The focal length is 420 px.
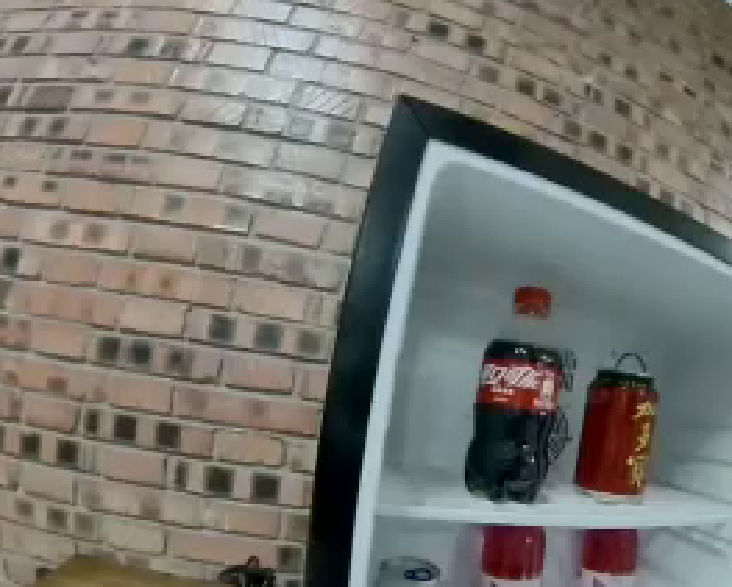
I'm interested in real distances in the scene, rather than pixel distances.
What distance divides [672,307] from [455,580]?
0.347 meters

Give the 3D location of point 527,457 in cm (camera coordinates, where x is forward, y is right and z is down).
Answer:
(25.5, 10.6, 11.0)

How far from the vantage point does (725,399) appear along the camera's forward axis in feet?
1.034

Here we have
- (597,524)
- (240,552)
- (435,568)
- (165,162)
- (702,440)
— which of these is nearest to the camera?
(597,524)

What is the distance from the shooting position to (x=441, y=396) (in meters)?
0.406

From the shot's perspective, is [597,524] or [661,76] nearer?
[597,524]

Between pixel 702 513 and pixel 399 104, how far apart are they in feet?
1.233

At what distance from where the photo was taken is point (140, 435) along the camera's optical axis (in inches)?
26.63

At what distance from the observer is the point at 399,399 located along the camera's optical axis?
15.80 inches

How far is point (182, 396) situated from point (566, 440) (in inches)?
23.26

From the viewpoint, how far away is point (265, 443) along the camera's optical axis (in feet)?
2.218

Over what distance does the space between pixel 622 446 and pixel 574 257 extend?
0.527 feet

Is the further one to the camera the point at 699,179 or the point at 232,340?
the point at 699,179

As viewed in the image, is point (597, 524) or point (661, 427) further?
point (661, 427)

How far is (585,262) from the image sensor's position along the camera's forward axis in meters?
0.292

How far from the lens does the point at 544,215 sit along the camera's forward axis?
0.816 ft

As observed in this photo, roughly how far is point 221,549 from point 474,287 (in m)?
0.598

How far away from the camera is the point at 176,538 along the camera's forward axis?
2.108 ft

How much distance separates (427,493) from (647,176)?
2.856 feet

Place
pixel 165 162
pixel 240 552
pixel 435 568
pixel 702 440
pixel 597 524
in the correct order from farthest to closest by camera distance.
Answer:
pixel 165 162 → pixel 240 552 → pixel 702 440 → pixel 435 568 → pixel 597 524

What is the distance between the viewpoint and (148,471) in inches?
26.17

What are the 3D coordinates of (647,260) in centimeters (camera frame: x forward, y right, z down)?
(25.6, 19.2, -3.3)

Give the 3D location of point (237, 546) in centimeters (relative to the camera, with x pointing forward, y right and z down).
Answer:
(64.1, -23.8, 39.8)
